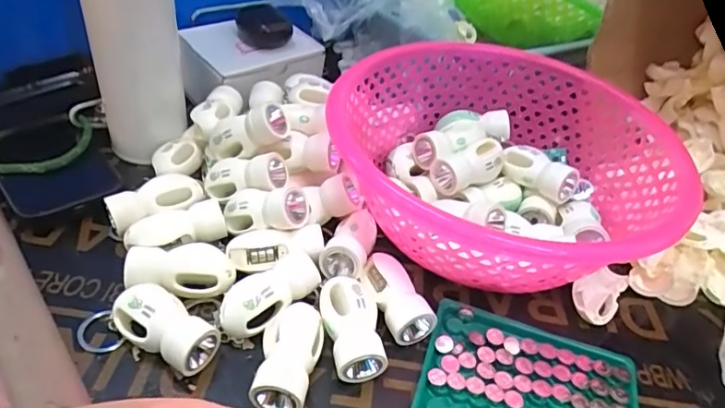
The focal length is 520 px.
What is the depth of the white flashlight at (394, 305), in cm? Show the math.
Opposite edges: (369, 257), (423, 339)
Real span ≈ 6.6 cm
Apparent span = √((423 − 369)² + (339 − 257)²) = 98 px
Distance = focal length × real span ÷ apparent span = 520 × 6.6 ÷ 98 = 35.0 cm
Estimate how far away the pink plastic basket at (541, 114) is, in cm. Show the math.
Opposite edges: (342, 165), (695, 165)
Real span ≈ 27.2 cm
Apparent span = 695 − 342 = 353 px
Distance = focal length × real span ÷ apparent span = 520 × 27.2 ÷ 353 = 40.1 cm
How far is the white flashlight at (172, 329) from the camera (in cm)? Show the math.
Opposite edges: (119, 295), (209, 363)
Real span ≈ 6.6 cm
Apparent span = √((209 − 119)² + (363 − 295)²) = 113 px
Distance = focal length × real span ÷ apparent span = 520 × 6.6 ÷ 113 = 30.4 cm
